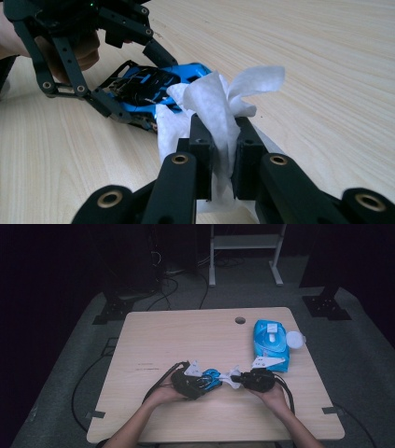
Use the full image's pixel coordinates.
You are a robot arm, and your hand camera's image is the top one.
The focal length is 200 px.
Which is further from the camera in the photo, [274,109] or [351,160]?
[274,109]

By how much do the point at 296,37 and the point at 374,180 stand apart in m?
0.198

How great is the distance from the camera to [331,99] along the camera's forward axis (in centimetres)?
19.1

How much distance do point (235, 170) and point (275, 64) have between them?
19.4 cm

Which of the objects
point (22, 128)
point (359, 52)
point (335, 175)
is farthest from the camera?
point (22, 128)

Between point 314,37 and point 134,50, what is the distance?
0.266 meters

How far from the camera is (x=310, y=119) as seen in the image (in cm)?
18.0

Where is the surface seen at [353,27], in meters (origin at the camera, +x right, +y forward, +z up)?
(0.205, 0.263, 0.110)

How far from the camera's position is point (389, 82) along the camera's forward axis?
192 mm

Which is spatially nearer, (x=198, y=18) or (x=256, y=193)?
(x=256, y=193)

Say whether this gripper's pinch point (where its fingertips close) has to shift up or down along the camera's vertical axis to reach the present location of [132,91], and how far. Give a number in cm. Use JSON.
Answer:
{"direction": "up", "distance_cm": 2.6}

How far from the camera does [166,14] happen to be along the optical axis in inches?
16.39

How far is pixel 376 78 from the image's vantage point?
0.199 metres

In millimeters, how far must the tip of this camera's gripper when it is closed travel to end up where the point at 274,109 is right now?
107

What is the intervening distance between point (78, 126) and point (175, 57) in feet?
0.511

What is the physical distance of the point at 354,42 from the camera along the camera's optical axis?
242mm

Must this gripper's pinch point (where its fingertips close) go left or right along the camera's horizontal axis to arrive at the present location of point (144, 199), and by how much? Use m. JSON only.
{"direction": "left", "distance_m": 0.025}

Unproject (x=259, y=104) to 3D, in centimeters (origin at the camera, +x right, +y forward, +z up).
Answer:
(6.3, 20.4, 0.8)

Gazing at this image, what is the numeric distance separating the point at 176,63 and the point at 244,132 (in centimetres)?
13.9

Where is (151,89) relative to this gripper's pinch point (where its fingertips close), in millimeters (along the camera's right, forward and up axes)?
(-51, 76, 27)

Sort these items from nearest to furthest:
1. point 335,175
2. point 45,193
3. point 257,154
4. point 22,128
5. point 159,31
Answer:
point 257,154 < point 335,175 < point 45,193 < point 22,128 < point 159,31

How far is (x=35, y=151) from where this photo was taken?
21.8cm

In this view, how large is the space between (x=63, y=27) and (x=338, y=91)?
251 millimetres

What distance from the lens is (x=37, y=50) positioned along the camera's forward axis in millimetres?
154

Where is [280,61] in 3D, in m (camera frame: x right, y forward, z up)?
(0.099, 0.243, 0.060)

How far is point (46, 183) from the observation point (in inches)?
7.37

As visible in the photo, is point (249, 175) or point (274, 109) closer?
point (249, 175)
